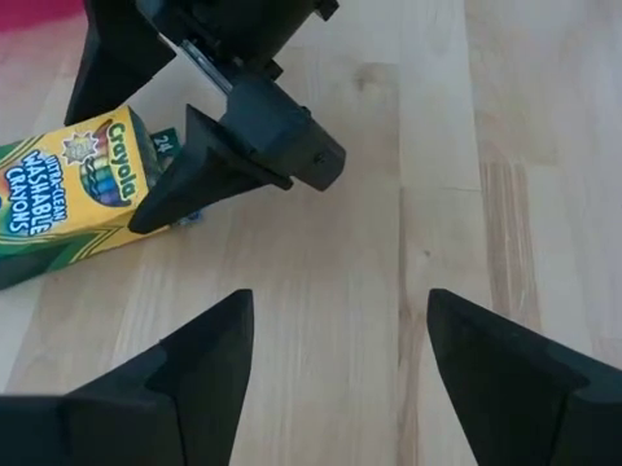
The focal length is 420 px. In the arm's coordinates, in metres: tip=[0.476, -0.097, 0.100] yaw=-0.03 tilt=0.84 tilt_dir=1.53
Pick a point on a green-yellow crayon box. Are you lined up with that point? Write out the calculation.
Green-yellow crayon box: pixel (52, 189)
Where the gripper would land if lowered straight down: (326, 378)
Offset right in the picture ≈ -0.142 m
Offset up in the picture ≈ 0.091 m
Picture right, in the arm's axes = (cos(yaw), sin(yaw)) = (cos(-0.03), sin(-0.03)) = (1.000, -0.030)
Picture up, in the arm's axes = (-sin(yaw), cos(yaw)) = (0.030, 1.000)
Move = offset right × picture right + offset up × picture up = -0.142 × (1.000, -0.030) + 0.091 × (0.030, 1.000) = (-0.139, 0.095) m
Goal = tip + move = (0.476, -0.097) + (-0.139, 0.095) = (0.337, -0.002) m
Length of the move = √((-0.139)² + 0.095²) = 0.168 m
Lined up (within 0.02 m)? 0.168 ≥ 0.02, so no
